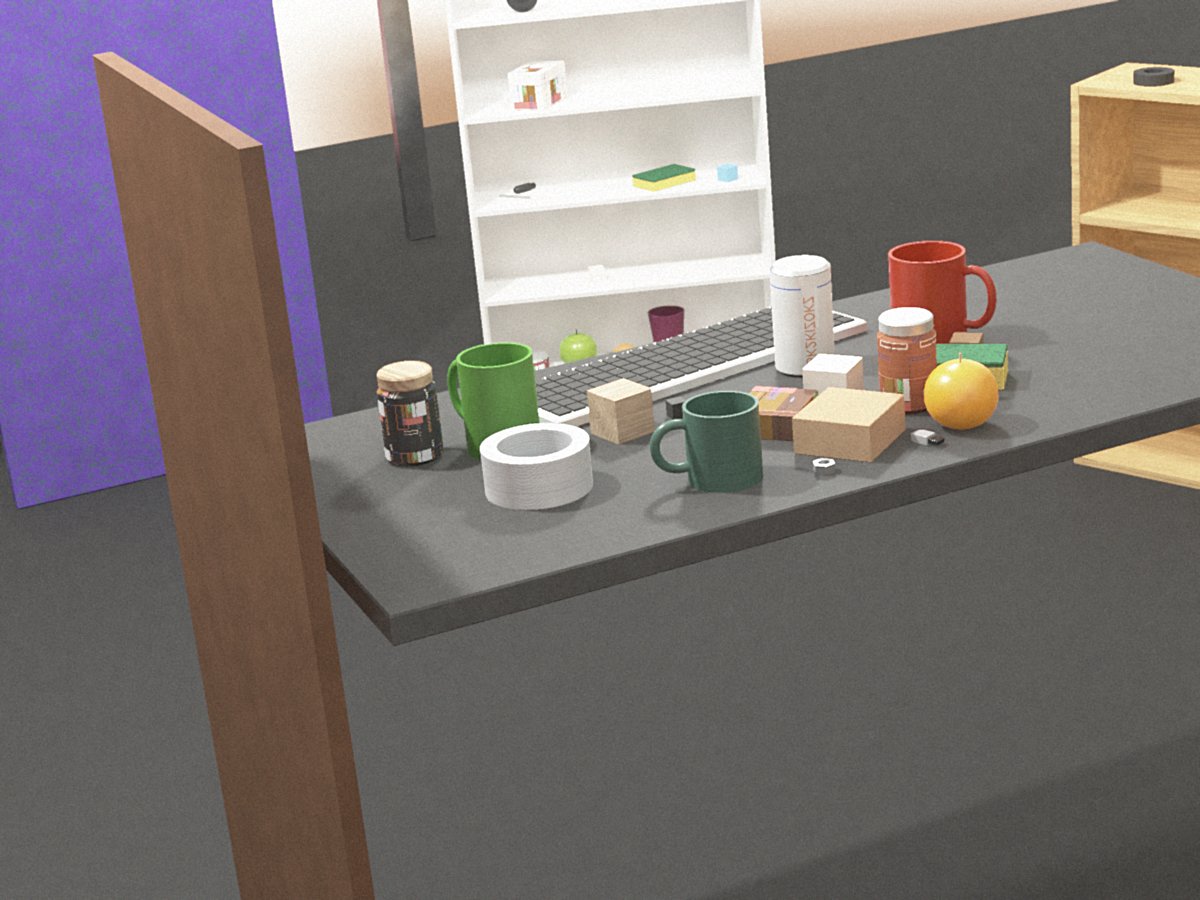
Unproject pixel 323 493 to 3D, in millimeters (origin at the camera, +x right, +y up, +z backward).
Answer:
(-279, -44, -2134)

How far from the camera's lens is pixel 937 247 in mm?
2396

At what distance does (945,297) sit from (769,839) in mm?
763

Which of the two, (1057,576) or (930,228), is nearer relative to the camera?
(1057,576)

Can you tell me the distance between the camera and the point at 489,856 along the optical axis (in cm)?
270.2

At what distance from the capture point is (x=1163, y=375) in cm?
223.5

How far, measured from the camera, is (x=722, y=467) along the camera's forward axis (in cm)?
203.4

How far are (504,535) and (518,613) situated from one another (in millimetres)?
1383

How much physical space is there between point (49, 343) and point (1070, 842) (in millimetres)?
2164

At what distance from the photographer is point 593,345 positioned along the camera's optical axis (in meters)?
4.395

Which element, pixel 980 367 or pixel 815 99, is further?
pixel 815 99

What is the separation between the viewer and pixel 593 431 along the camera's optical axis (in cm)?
222.0

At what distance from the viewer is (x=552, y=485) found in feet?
6.691

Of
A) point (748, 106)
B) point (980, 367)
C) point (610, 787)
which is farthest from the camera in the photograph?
point (748, 106)

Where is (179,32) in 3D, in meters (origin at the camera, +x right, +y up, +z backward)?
(-0.762, 0.756, -3.837)

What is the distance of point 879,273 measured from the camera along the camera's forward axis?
489.0 centimetres

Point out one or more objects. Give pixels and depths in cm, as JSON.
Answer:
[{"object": "block", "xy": [675, 407], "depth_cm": 223.7}]

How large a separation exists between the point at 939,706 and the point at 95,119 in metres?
1.889
